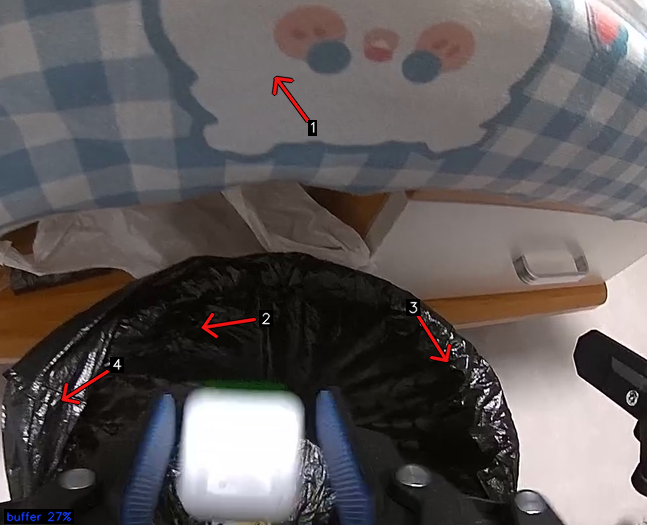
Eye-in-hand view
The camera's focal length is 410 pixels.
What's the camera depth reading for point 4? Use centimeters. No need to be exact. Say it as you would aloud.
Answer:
sixteen centimetres
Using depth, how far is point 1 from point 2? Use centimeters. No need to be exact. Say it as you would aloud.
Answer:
eighteen centimetres
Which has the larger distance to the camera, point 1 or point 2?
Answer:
point 2
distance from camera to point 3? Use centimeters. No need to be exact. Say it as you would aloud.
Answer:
twenty-five centimetres
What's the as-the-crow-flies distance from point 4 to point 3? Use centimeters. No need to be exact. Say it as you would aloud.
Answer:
twenty-three centimetres
